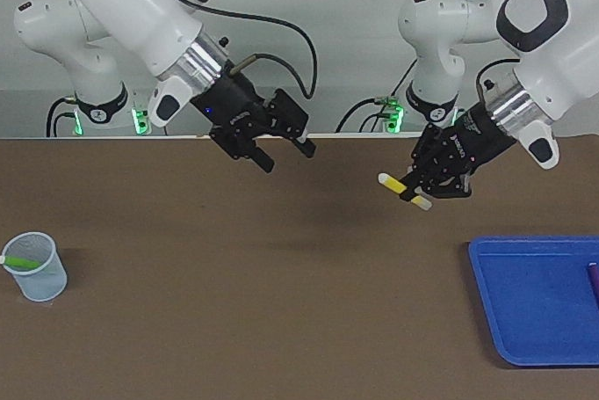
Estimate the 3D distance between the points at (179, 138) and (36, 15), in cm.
37.1
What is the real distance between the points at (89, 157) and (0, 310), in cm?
39.1
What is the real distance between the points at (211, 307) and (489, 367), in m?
0.50
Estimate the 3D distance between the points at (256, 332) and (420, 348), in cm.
28.9
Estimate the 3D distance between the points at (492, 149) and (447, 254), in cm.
37.5
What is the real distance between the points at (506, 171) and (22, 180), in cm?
104.9
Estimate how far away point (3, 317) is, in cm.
96.7
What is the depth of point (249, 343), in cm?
94.7
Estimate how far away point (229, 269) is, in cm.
103.6
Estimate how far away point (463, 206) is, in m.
1.13
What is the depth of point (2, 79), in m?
1.83
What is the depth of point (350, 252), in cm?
106.1
